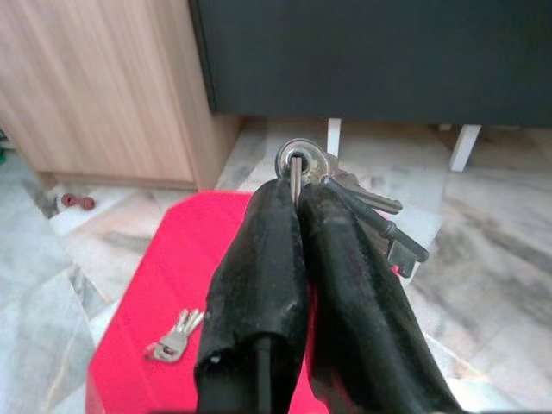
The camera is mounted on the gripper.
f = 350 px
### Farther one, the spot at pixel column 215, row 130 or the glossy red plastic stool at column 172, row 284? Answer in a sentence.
Measured from the camera, the farther of the spot at pixel column 215, row 130 and the glossy red plastic stool at column 172, row 284 is the spot at pixel column 215, row 130.

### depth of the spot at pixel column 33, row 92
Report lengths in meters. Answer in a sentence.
Seen from the camera, the spot at pixel column 33, row 92 lies at a depth of 0.875 meters.

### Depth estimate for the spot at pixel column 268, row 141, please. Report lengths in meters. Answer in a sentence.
The spot at pixel column 268, row 141 lies at roughly 1.286 meters from the camera.

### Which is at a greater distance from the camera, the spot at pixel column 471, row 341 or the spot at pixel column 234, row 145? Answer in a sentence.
Ranking the spot at pixel column 471, row 341 and the spot at pixel column 234, row 145 by depth, the farther comes out as the spot at pixel column 234, row 145.

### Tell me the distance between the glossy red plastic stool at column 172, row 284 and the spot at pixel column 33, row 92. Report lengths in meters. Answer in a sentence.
distance from the glossy red plastic stool at column 172, row 284 to the spot at pixel column 33, row 92 is roughly 0.829 meters

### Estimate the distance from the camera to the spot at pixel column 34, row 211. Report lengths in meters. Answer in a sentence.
From the viewpoint of this photo, the spot at pixel column 34, row 211 is 1.073 meters away.

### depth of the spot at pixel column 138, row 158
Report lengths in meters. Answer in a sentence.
In camera coordinates, the spot at pixel column 138, row 158 has a depth of 0.967 meters.

